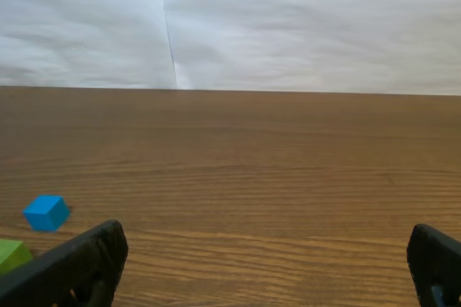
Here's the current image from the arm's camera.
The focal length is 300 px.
so is the small blue cube at (45,212) within 680 mm of the fingertips in a straight line or what? Answer: yes
Looking at this image, would you say the green cube at (5,255) sits more than 700 mm from the gripper's fingertips in a direct line? Answer: no
